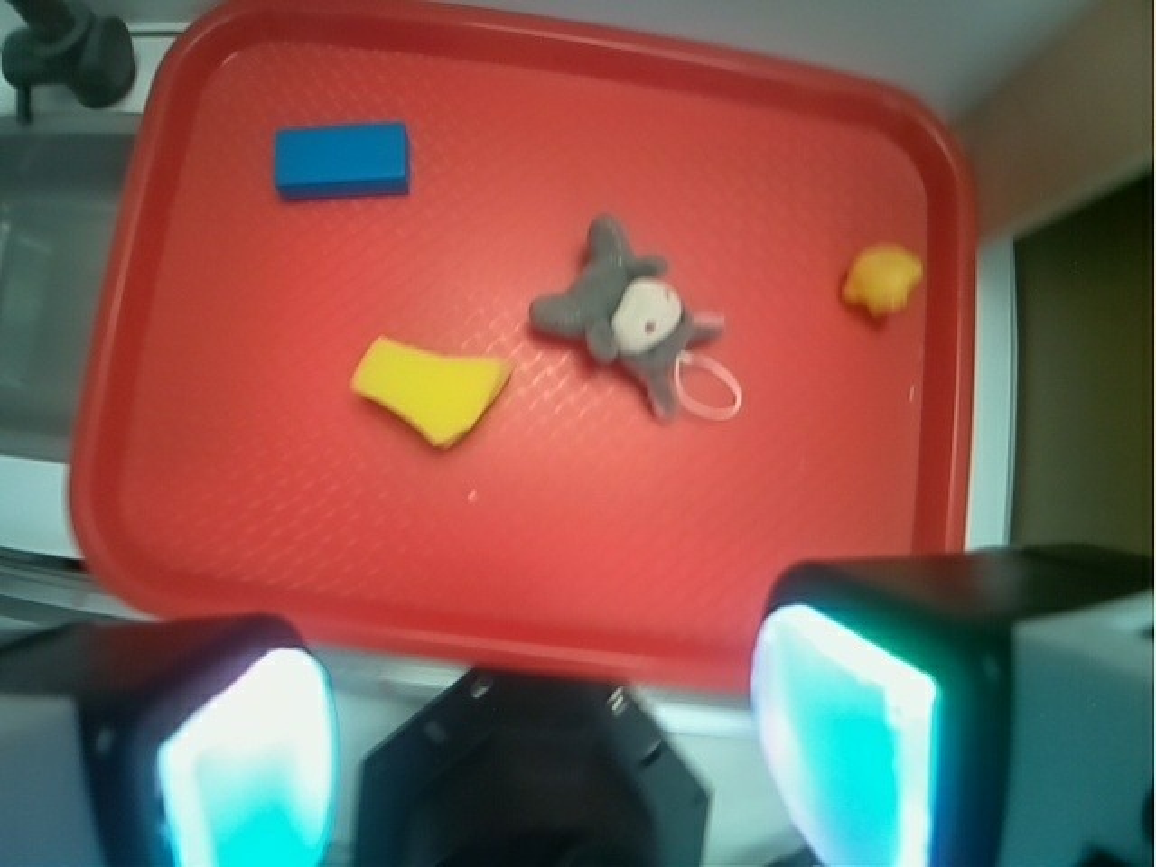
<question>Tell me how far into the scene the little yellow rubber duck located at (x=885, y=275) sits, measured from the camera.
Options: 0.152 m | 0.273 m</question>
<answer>0.273 m</answer>
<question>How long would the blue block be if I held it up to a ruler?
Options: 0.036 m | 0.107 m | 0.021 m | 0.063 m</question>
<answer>0.063 m</answer>
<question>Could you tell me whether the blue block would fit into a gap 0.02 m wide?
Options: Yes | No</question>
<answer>No</answer>
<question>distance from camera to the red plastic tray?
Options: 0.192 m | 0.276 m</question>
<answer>0.276 m</answer>
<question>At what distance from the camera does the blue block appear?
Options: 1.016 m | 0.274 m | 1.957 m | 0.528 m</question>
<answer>0.274 m</answer>
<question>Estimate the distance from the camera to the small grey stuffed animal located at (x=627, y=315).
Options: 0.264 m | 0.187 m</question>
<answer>0.264 m</answer>
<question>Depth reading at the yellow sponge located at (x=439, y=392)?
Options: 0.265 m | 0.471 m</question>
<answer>0.265 m</answer>
